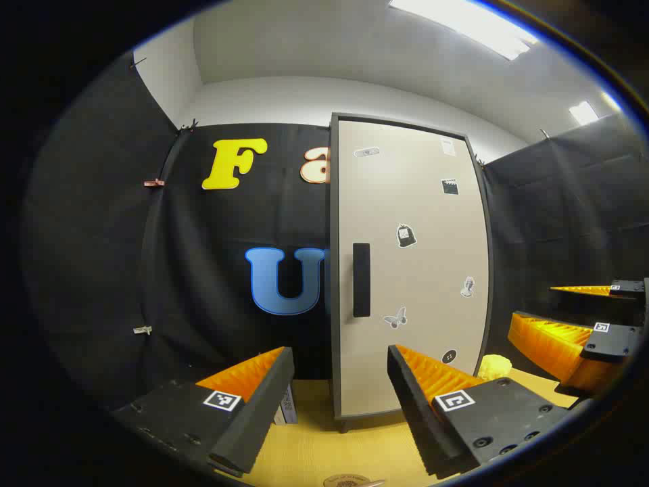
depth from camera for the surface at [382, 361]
About 368 millimetres.
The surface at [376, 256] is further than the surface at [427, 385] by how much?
319 millimetres farther.
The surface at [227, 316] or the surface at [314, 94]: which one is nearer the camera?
the surface at [227, 316]
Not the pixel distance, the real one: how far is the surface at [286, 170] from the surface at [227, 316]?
roughly 774 millimetres
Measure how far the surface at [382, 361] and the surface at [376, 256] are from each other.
249 millimetres or so.
